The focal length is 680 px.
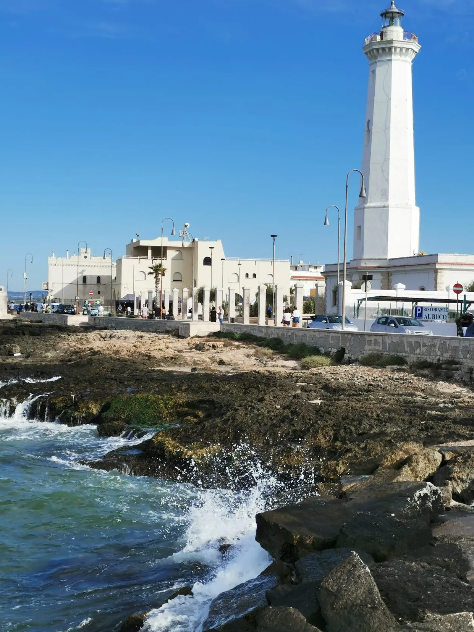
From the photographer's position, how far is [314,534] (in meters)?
6.53

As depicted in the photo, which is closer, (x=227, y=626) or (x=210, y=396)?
(x=227, y=626)

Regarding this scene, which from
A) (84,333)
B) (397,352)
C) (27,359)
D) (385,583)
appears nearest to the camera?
(385,583)

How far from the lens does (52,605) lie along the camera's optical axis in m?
7.17

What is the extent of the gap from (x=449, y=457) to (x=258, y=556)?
3189mm

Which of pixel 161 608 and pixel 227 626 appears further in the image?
pixel 161 608

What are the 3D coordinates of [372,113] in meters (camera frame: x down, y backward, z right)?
(-14.08, -47.72, 9.45)

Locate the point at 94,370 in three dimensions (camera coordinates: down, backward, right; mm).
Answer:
(1819, -22627, -4741)

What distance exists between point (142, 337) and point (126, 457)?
73.8 ft

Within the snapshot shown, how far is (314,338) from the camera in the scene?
81.8ft

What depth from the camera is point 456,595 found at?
16.9 ft

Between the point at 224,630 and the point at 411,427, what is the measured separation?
307 inches

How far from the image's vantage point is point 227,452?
11.8 meters

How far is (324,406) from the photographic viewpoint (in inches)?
564

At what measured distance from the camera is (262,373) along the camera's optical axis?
20388 mm

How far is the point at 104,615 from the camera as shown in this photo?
6874 mm

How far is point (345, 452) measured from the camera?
11.1 m

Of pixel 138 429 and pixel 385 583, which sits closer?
pixel 385 583

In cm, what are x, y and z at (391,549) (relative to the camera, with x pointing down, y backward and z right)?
(212, -619, 140)

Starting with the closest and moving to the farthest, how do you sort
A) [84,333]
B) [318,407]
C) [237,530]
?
[237,530] < [318,407] < [84,333]

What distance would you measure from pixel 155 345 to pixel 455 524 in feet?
76.8

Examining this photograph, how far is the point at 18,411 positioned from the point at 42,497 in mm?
6981

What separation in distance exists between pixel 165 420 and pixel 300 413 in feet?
10.4
